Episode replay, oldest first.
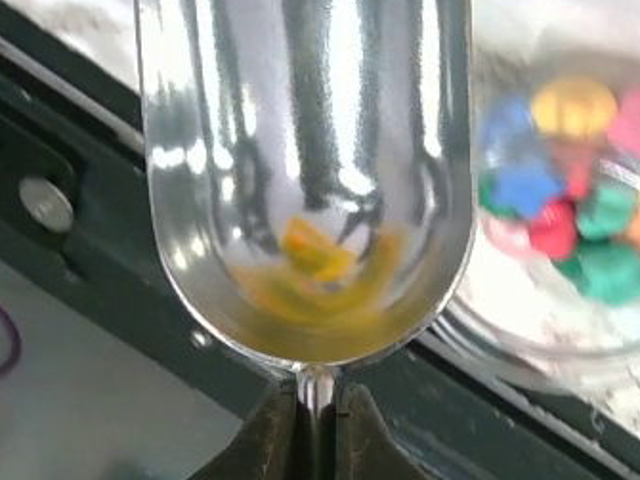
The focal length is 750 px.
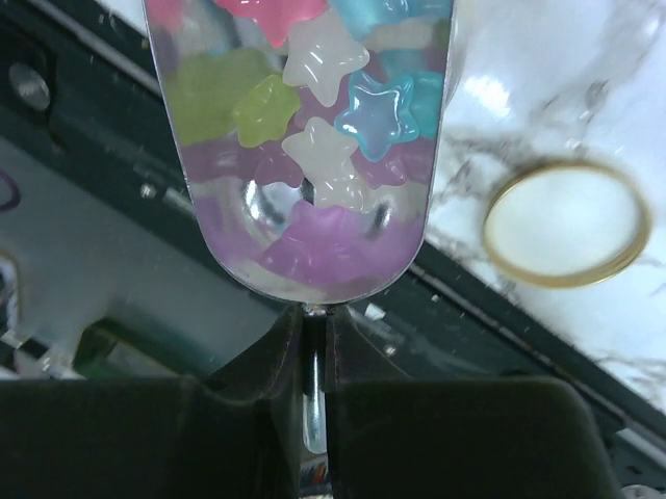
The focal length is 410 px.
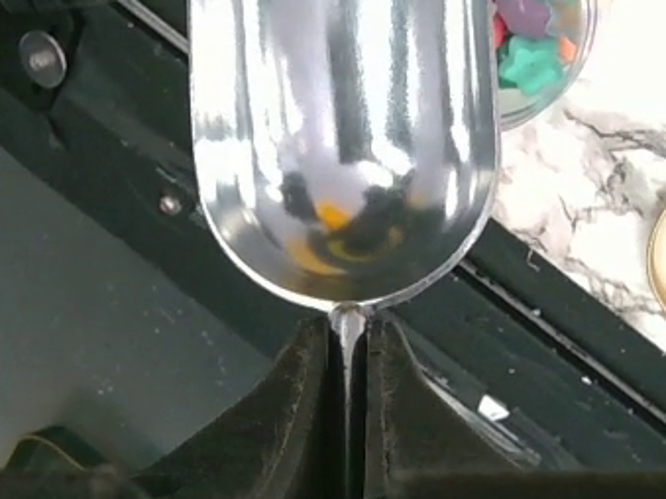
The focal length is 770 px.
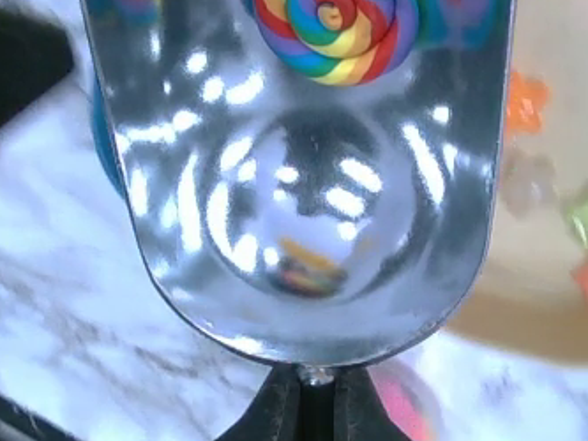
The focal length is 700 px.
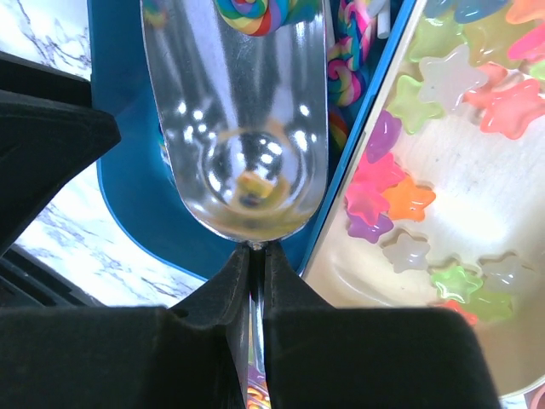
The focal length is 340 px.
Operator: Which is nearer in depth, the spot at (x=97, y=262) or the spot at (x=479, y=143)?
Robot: The spot at (x=479, y=143) is closer.
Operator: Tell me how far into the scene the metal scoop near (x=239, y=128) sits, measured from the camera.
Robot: It's about 11.5 centimeters away.
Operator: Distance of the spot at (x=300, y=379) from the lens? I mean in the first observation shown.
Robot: Close to 13.4 centimeters.
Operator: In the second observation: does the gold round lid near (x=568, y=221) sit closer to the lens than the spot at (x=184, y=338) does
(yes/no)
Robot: Yes.
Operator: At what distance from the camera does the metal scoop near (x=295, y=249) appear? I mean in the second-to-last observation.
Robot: Roughly 12.1 centimeters.
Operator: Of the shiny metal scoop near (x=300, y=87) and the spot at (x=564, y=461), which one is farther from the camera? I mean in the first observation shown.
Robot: Farther: the spot at (x=564, y=461)
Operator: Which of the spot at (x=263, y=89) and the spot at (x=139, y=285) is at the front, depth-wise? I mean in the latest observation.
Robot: The spot at (x=263, y=89) is nearer the lens.
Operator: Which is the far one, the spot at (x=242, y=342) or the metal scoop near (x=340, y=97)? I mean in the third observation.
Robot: That's the spot at (x=242, y=342).
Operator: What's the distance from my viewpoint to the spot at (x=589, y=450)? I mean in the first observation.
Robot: About 33.4 centimeters from the camera.
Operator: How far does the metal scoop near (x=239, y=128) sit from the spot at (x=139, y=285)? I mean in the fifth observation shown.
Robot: About 19.5 centimeters.
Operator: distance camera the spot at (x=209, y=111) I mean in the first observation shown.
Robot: Its depth is about 12.1 centimeters.
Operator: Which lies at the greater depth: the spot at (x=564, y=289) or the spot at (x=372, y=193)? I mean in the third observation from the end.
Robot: The spot at (x=564, y=289).
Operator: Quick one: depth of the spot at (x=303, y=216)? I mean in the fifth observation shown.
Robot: Roughly 12.6 centimeters.
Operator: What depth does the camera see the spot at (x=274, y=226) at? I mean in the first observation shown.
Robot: It's about 12.6 centimeters away.
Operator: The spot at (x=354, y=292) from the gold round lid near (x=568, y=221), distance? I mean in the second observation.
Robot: I get 17.0 centimeters.
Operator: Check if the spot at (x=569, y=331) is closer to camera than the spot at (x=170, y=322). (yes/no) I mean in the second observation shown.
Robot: Yes.
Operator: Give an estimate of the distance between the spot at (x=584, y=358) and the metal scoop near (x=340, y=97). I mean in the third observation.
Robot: Around 26.6 centimeters.
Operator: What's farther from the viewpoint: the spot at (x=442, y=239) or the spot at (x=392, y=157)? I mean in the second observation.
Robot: The spot at (x=442, y=239) is farther.
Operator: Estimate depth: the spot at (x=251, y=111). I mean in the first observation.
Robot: The depth is 12.0 centimeters.
